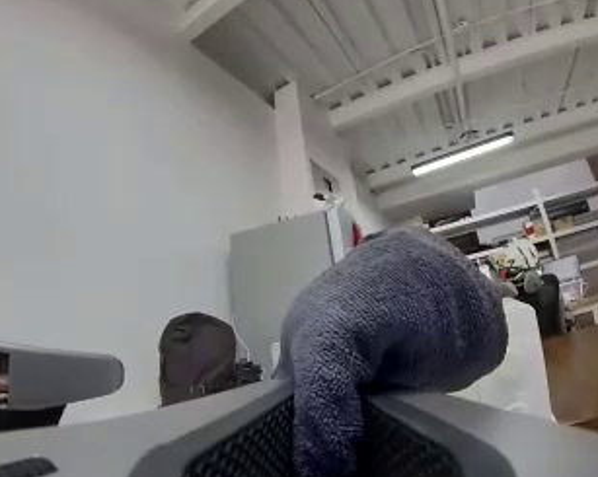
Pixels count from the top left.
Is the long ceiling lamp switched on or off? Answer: The ceiling lamp is switched on.
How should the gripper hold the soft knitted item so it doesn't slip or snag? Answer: Pinch a thick fold of the fabric firmly but gently, and keep loose threads clear of the gripper's edges.
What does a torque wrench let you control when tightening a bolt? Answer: How much turning force is applied
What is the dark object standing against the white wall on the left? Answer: It looks like a backpack.
The cloth at pixel x=374, y=349 is how far from the camera in metres? Roughly is fine. Number only. Answer: 0.1
